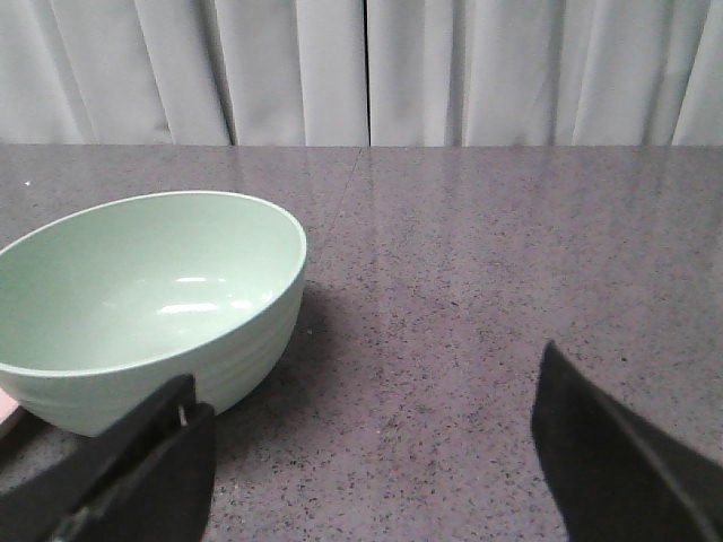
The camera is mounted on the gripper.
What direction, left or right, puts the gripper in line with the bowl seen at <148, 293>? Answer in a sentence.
I'm going with left.
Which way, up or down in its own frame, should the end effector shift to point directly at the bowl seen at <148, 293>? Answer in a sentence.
Move down.
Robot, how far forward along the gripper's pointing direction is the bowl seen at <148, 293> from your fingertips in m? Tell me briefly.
0.293 meters more.
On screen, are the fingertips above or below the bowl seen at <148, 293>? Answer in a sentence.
The fingertips appear below the bowl seen at <148, 293> in the frame.
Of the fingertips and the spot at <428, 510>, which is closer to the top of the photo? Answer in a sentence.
The fingertips are closer to the top edge than the spot at <428, 510>.
